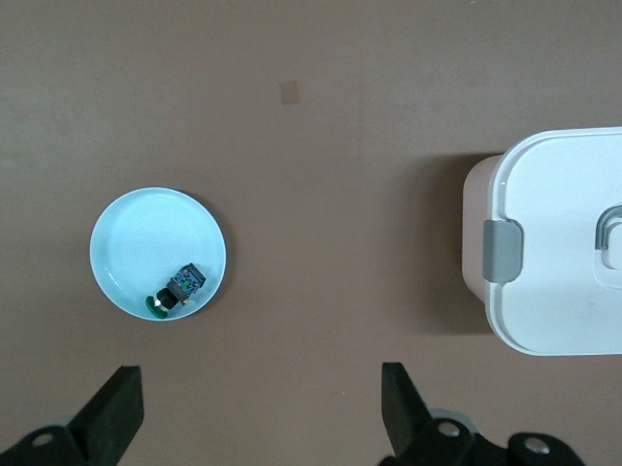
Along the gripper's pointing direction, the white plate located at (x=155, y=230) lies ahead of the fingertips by 40.0 cm.
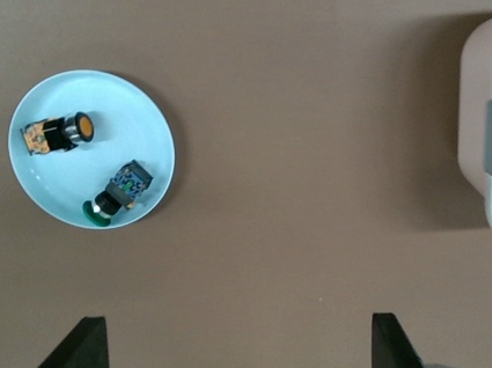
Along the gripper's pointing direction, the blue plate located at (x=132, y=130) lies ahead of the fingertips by 35.5 cm.
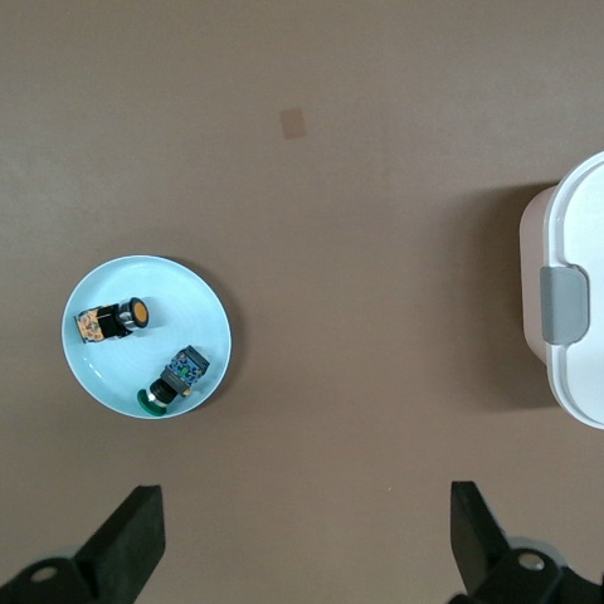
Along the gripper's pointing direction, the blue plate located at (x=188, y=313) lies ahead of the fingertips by 38.4 cm.
